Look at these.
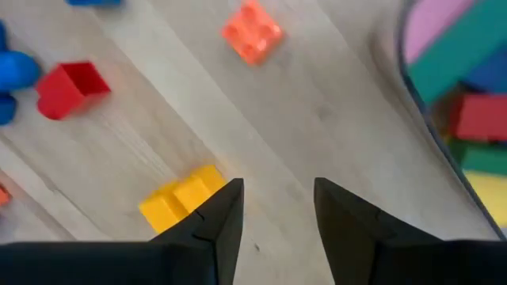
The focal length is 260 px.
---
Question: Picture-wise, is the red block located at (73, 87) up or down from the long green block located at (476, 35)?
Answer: down

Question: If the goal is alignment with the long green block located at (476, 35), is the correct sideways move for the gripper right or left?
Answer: right

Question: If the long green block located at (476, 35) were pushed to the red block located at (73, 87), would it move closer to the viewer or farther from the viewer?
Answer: farther

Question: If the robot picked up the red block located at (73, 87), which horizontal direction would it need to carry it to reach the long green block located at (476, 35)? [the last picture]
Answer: right

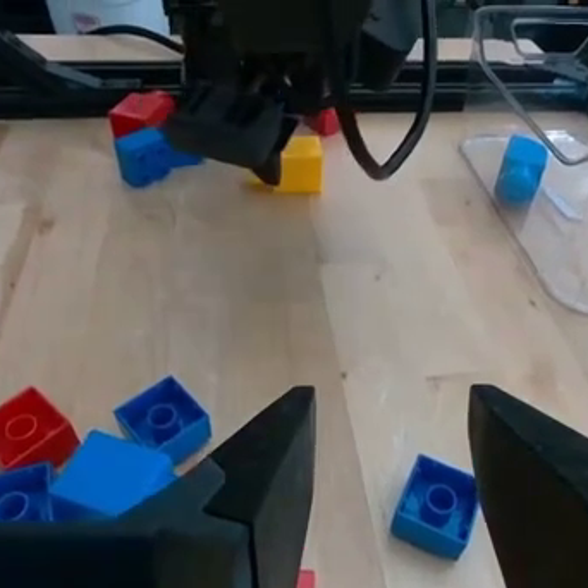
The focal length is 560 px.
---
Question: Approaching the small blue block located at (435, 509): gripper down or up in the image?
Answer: down

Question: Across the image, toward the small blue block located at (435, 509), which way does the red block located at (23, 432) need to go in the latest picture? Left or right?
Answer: right

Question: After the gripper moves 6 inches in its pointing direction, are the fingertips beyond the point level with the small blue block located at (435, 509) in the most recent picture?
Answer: Yes

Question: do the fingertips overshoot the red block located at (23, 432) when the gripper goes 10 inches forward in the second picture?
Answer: Yes

